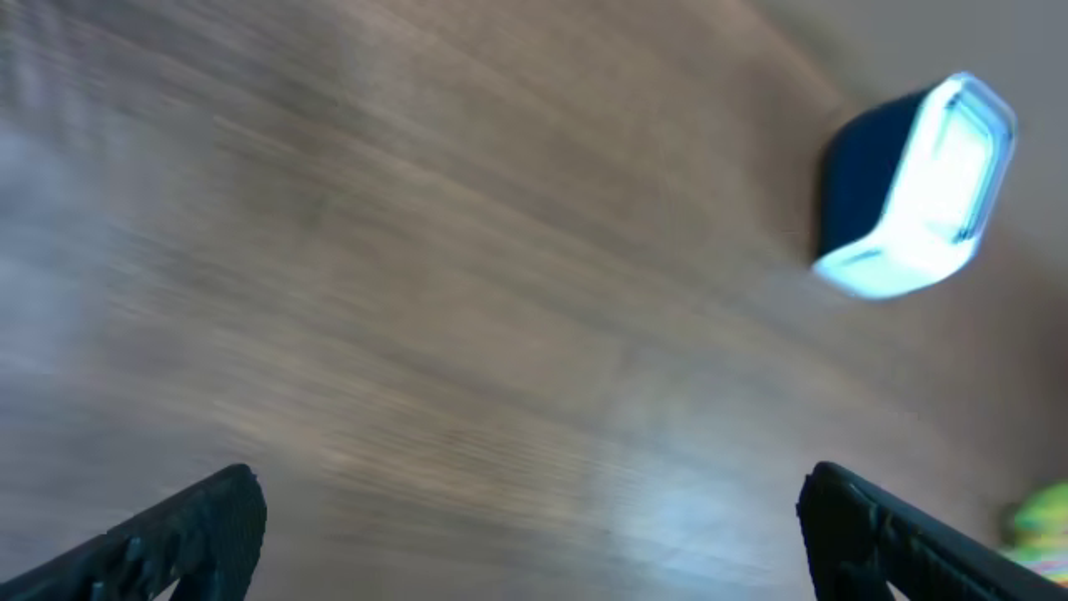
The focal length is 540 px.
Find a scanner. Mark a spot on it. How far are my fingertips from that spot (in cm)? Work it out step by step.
Where the fingertips would meet: at (529, 493), depth ≈ 9.5 cm
Scanner: at (918, 187), depth ≈ 33.3 cm
Forward = object depth − fingertip depth = 33.3 − 9.5 = 23.8 cm
Right of the fingertips ≈ 24.0 cm
Down from the fingertips ≈ -10.5 cm
Total distance = √(forward² + right² + down²) = √(23.8² + 24.0² + (-10.5)²) = 35.4 cm
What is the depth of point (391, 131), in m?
0.246
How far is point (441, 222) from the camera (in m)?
0.250
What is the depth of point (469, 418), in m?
0.241
